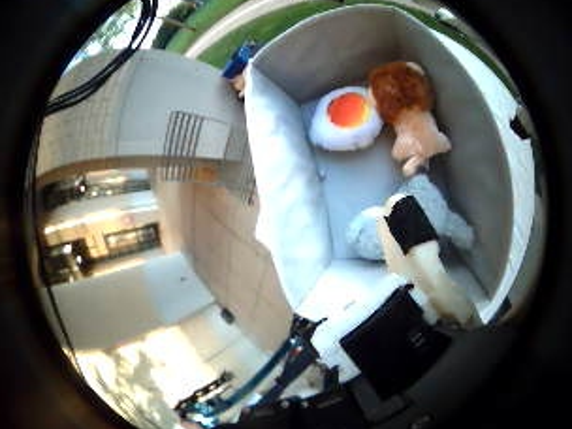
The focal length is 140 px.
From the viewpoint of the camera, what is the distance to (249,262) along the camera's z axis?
168.5cm

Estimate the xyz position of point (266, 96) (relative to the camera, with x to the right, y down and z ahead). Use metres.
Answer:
(-0.028, -0.165, 0.163)

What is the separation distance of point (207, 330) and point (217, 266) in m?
1.466

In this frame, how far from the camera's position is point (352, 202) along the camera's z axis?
23.5cm

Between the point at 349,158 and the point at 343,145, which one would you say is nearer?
the point at 343,145

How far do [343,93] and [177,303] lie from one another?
374.4cm

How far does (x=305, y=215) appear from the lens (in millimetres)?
198

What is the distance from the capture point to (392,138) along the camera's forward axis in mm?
178

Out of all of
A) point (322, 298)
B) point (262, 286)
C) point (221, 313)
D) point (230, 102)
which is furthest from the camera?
point (221, 313)

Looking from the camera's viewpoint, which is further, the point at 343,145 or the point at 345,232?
the point at 345,232

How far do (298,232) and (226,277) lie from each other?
2.362 meters

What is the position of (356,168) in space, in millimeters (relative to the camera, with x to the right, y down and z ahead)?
(120, -78, 222)

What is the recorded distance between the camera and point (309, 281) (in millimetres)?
183

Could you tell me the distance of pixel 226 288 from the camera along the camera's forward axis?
2189 millimetres

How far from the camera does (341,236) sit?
0.254 m

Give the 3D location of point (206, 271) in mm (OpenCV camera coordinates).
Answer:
(-1611, 1176, 2558)

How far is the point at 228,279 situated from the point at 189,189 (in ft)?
5.984

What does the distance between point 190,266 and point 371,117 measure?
413.8 cm

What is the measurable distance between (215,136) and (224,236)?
1.308 m

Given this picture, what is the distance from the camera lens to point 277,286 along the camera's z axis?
1.487m

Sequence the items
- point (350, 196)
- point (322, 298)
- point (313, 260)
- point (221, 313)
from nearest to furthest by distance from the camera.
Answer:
point (322, 298)
point (313, 260)
point (350, 196)
point (221, 313)

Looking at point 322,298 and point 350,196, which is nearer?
point 322,298

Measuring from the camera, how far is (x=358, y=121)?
15.7 centimetres
